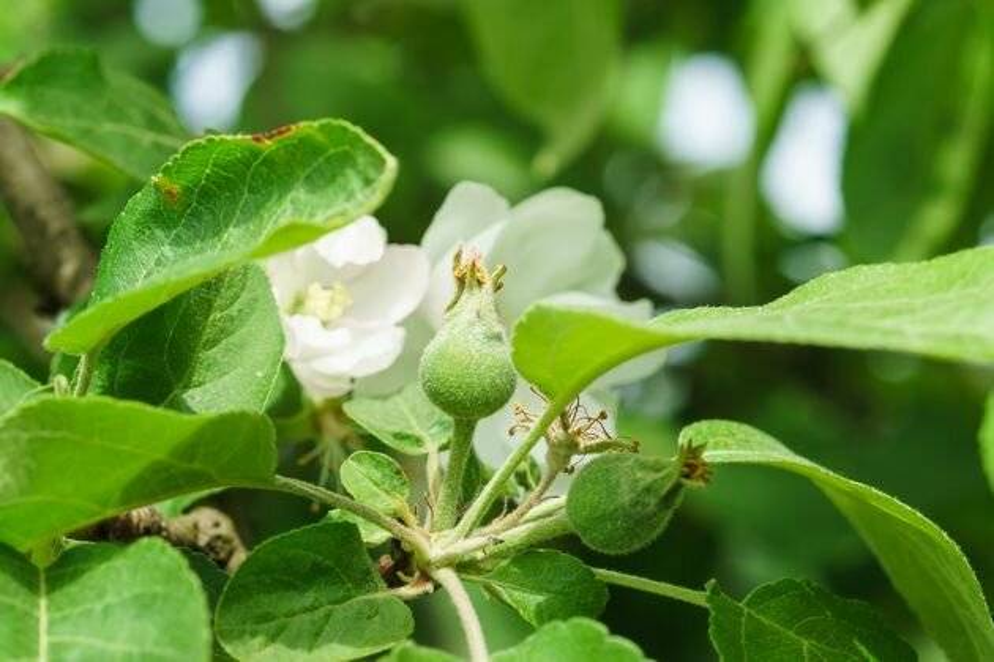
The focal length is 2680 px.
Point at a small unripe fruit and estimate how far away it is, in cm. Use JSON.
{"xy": [469, 350], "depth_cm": 34.5}
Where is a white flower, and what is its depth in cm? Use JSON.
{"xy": [534, 273], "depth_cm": 42.1}
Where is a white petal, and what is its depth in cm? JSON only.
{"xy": [546, 246], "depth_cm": 42.1}
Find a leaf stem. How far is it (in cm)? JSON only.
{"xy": [354, 509], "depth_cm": 34.8}
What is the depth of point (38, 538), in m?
0.321
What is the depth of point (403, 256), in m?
0.405
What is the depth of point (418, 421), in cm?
38.9
